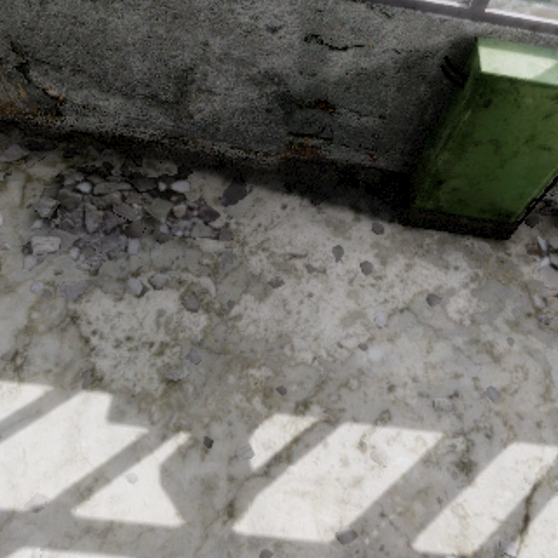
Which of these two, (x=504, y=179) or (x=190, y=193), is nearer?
(x=504, y=179)

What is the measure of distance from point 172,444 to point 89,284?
1.94 meters

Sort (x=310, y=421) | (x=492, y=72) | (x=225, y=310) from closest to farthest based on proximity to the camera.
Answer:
1. (x=492, y=72)
2. (x=310, y=421)
3. (x=225, y=310)

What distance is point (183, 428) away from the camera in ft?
18.1

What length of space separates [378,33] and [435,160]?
150 cm

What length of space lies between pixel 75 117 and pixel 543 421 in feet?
20.5

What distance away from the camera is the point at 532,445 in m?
5.77

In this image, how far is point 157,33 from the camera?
5.33 m

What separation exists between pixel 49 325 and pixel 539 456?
5.19m

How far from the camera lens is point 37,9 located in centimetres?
524

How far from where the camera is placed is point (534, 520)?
5.44 m

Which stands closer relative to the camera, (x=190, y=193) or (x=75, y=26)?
(x=75, y=26)

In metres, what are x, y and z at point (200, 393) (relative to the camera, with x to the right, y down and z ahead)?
(-0.77, 1.12, 5.69)

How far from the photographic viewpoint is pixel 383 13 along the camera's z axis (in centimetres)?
484

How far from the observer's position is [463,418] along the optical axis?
19.1 feet

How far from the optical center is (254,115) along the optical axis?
616cm

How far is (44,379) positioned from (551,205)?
6285mm

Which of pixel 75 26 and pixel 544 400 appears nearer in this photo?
pixel 75 26

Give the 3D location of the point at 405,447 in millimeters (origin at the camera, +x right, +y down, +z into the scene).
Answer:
(1277, 1660, 5641)

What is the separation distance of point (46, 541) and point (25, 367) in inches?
62.6

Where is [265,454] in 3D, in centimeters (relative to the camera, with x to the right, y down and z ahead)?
(-12, 166, 549)

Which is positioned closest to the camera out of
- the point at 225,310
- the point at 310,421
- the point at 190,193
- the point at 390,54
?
the point at 390,54

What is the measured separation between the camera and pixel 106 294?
6.08 meters
